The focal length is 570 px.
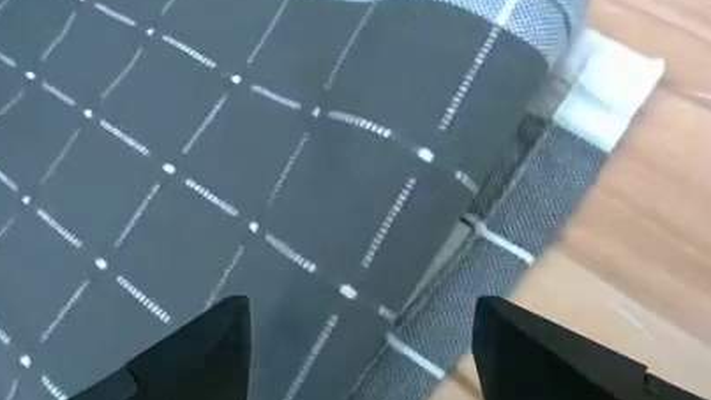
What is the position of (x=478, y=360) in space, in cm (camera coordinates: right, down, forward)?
(2.1, 2.8, 10.1)

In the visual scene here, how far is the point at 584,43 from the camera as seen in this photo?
0.142 m

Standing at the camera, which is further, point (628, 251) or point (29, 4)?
point (29, 4)

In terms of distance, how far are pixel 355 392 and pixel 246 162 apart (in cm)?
6.5

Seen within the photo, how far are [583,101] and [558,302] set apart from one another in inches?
1.85

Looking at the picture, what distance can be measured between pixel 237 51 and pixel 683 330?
0.128m

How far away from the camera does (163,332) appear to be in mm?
138

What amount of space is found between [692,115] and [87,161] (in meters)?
0.154

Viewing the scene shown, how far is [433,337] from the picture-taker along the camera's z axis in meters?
0.125

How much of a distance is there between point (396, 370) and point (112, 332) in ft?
0.242

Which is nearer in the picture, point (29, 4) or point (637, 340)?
point (637, 340)

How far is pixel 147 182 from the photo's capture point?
0.155 meters

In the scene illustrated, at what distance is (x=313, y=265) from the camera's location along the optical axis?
13.3cm

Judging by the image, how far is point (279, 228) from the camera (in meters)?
0.140

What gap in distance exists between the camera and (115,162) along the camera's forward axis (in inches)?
6.28

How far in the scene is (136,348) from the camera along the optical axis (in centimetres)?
13.7

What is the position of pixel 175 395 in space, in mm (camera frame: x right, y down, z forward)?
(-21, 23, 64)

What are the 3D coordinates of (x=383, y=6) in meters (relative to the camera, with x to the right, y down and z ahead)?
(0.007, -0.050, 0.151)

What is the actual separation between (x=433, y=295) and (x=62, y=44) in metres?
0.145

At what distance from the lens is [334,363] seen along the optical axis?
125 millimetres

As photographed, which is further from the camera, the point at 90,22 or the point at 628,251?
the point at 90,22
